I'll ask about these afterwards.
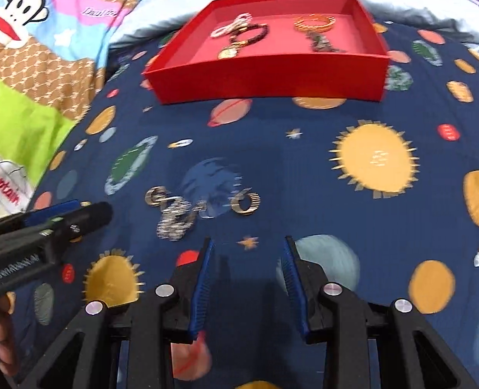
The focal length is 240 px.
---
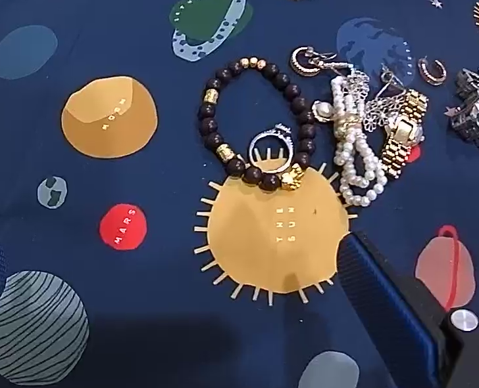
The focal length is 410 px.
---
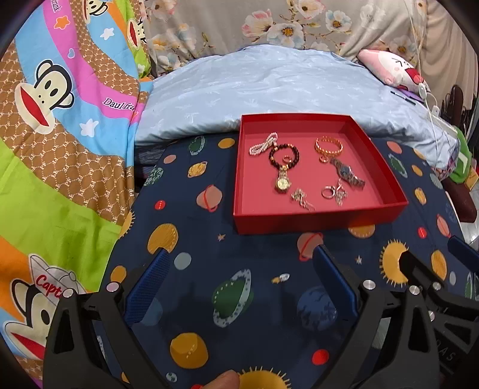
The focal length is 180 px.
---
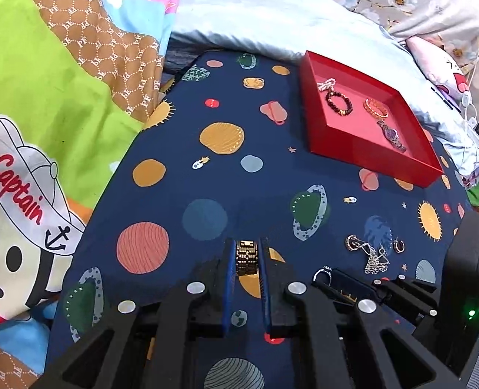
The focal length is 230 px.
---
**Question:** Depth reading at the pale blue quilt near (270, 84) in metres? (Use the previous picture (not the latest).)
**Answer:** 0.493

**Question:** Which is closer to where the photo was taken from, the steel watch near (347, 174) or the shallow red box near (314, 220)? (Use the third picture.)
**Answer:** shallow red box

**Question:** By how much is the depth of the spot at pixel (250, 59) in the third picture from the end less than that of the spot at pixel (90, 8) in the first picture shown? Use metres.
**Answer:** 0.218

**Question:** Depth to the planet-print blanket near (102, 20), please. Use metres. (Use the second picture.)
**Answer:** 0.206

